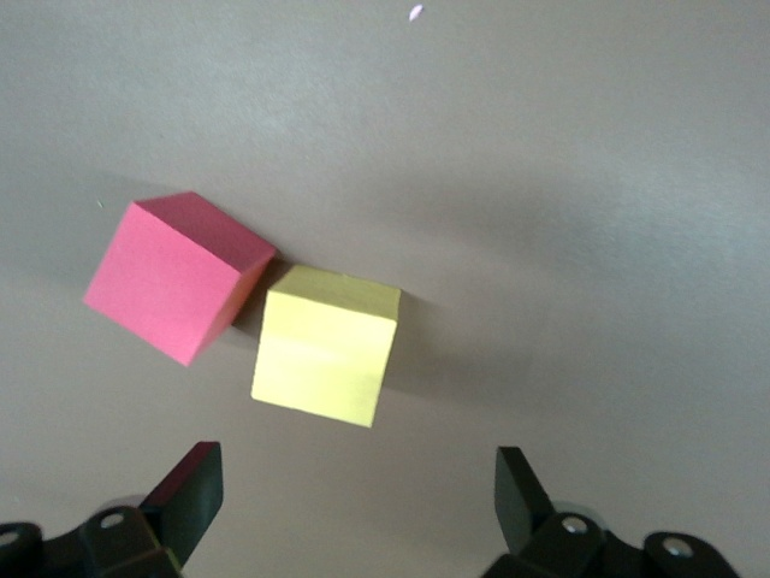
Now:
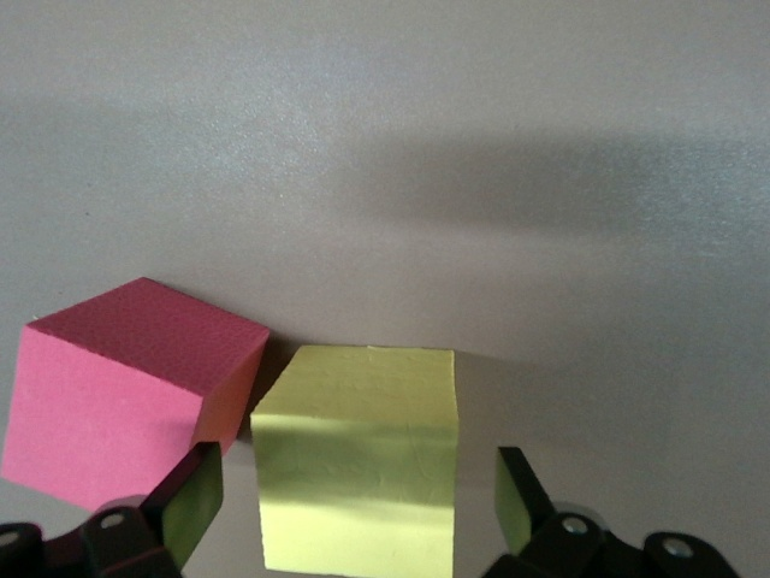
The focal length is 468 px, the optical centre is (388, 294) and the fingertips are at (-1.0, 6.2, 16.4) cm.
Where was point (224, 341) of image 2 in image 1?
[249, 246]
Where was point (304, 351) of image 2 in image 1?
[300, 267]
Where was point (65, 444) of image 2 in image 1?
[136, 287]
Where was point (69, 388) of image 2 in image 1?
[150, 249]
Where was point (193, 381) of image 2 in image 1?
[233, 262]
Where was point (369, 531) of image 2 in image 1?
[326, 381]
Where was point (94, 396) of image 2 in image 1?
[166, 258]
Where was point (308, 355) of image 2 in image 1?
[303, 270]
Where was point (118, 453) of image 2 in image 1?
[172, 300]
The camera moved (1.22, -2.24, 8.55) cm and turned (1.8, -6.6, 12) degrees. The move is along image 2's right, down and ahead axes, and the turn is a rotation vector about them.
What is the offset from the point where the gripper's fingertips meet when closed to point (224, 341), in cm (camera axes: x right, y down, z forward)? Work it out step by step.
Same point in image 1: (249, 246)
Lens distortion: small
With the camera's turn undone = (249, 246) rotated by (-1.8, 6.6, -12) degrees = (301, 285)
Shift in x = 301 − 224 = 77 px
Pixels from centre = 301 − 388 = -87 px
Depth = (focal length × move right − pixels from centre × move ahead) ÷ shift = (468 × 1.22 − (-87) × 8.55) ÷ 77 = (570.96 − (-743.85)) ÷ 77 = 1314.81 ÷ 77 = 17.1 cm
Right of the camera = (x − centre x) × depth ÷ focal length = (224 − 388) × 17.1 ÷ 468 = -6.0 cm
Down from the camera = (y − centre y) × depth ÷ focal length = (341 − 294) × 17.1 ÷ 468 = 1.7 cm
Offset = (right, down, depth) − fingertips = (-6.0, 1.7, 17.1) − (-1.0, 6.2, 16.4) = (-5.0, -4.5, 0.7) cm
Would closing now pinch that exact spot? no
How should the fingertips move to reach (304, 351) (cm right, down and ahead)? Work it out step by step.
Same point in image 1: (300, 267)
Lens distortion: small
With the camera's turn undone = (300, 267) rotated by (-1.8, 6.6, -12) degrees = (352, 295)
Shift in y = 295 − 351 = -56 px
Pixels from centre = 295 − 294 = 1 px
Depth = (focal length × move down − pixels from centre × move ahead) ÷ shift = (468 × (-2.24) − 1 × 8.55) ÷ (-56) = (-1048.32 − 8.55) ÷ (-56) = -1056.87 ÷ (-56) = 18.9 cm
Right of the camera = (x − centre x) × depth ÷ focal length = (304 − 388) × 18.9 ÷ 468 = -3.4 cm
Down from the camera = (y − centre y) × depth ÷ focal length = (351 − 294) × 18.9 ÷ 468 = 2.3 cm
Offset = (right, down, depth) − fingertips = (-3.4, 2.3, 18.9) − (-1.0, 6.2, 16.4) = (-2.4, -3.9, 2.5) cm
Would closing now pinch that exact spot? no
